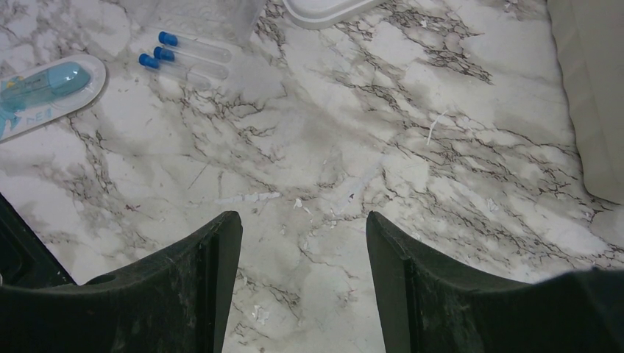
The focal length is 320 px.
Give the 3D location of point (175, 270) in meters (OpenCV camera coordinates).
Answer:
(-0.036, 0.024, 0.082)

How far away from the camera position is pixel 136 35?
35.4 centimetres

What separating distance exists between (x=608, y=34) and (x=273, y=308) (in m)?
0.316

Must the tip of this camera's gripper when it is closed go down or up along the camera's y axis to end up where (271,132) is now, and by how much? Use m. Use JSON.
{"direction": "up", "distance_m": 0.062}

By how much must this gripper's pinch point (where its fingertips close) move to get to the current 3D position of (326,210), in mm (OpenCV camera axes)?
(16, 9, 124)

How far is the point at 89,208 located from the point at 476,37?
1.330 ft

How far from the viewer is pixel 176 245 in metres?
0.102

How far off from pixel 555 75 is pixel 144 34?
42.1cm

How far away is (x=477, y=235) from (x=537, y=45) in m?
0.198

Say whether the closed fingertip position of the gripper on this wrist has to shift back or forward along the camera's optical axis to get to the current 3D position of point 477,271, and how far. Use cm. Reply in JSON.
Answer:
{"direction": "back", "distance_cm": 6.6}

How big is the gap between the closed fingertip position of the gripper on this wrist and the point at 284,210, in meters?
0.129

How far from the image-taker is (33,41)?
365 mm

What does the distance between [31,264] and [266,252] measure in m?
0.213

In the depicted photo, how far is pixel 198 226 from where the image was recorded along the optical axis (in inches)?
10.99

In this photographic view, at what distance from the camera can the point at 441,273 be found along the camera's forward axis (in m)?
0.075

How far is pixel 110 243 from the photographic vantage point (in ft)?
0.925

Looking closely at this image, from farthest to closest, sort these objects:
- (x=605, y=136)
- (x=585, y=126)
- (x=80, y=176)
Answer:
(x=80, y=176), (x=585, y=126), (x=605, y=136)

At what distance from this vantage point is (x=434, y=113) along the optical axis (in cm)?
29.1

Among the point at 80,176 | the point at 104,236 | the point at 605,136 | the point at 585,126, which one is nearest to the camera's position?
the point at 605,136

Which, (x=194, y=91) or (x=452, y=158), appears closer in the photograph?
(x=452, y=158)

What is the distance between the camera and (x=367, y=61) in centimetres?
31.5

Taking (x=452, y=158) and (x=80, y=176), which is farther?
(x=80, y=176)

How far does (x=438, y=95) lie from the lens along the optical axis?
296 millimetres

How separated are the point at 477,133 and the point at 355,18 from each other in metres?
0.171

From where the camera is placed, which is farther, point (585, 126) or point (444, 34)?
point (444, 34)

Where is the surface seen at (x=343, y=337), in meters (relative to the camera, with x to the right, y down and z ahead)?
(0.022, 0.121, 0.241)

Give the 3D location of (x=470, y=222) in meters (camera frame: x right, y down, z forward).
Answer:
(0.127, 0.036, 0.259)
